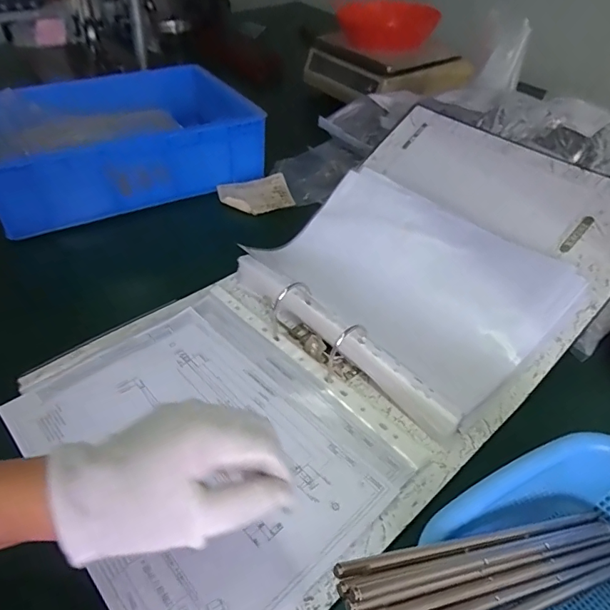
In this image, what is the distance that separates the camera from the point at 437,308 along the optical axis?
49.6 centimetres

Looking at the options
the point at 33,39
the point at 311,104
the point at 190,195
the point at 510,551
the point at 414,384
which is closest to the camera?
the point at 510,551

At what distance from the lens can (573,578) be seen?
11.70 inches

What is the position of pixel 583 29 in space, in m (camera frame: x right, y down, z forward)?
(0.895, -0.884, 1.529)

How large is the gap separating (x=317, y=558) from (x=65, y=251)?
49.6cm

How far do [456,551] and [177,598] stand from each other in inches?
7.31

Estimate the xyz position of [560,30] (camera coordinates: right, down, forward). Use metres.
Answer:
(0.840, -0.903, 1.564)

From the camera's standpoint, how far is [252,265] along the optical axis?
539mm

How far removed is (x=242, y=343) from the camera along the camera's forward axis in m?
0.475

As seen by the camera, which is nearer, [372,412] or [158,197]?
[372,412]

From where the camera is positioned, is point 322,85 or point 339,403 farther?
point 322,85

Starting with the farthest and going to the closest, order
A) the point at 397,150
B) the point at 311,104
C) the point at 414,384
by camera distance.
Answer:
1. the point at 311,104
2. the point at 397,150
3. the point at 414,384

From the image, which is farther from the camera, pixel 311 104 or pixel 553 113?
pixel 311 104

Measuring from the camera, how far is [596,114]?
705 millimetres

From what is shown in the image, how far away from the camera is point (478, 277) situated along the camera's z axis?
1.656 ft

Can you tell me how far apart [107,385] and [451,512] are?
316mm

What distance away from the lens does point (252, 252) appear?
54.2cm

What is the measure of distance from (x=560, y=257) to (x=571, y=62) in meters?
1.462

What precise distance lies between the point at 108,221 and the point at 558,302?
0.562 metres

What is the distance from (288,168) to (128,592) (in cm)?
64.6

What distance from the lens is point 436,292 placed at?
0.505 m

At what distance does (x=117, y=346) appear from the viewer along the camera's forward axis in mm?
458

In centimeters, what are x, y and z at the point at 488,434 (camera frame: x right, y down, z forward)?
(16.8, 11.9, 42.0)
